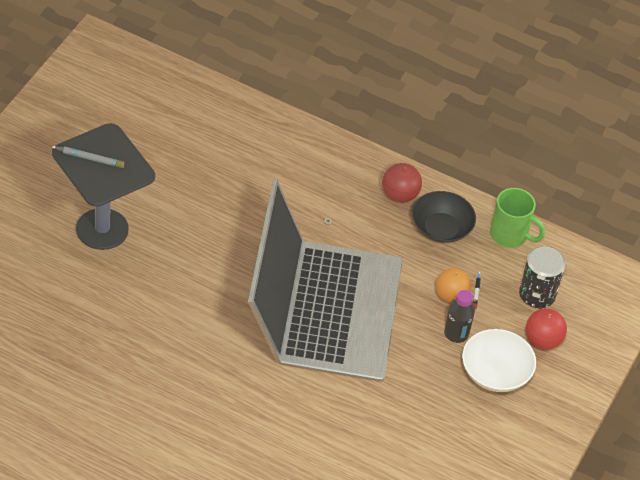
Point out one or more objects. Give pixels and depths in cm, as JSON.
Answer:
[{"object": "marker", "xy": [91, 156], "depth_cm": 415.7}]

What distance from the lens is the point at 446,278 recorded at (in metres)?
4.25

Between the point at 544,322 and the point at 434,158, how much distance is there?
129.1cm

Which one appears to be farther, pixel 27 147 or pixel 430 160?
pixel 430 160

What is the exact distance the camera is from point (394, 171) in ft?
14.40

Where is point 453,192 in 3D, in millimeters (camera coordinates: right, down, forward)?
(271, -96, 4463)

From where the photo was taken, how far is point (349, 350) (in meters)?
4.18

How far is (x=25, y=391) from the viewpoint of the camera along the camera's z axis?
4.07m

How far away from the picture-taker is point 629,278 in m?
4.36

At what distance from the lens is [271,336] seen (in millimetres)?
4105

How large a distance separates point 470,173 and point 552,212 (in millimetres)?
225

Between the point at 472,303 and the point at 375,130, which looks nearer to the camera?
the point at 472,303

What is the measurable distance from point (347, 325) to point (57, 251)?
584 millimetres

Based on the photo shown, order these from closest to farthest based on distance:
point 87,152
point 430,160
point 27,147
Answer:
point 87,152 < point 27,147 < point 430,160

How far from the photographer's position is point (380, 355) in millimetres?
4176

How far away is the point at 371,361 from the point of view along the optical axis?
13.667ft

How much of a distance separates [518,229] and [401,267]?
24.5cm

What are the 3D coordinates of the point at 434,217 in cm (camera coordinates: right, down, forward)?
(22.9, -4.5, 441.2)
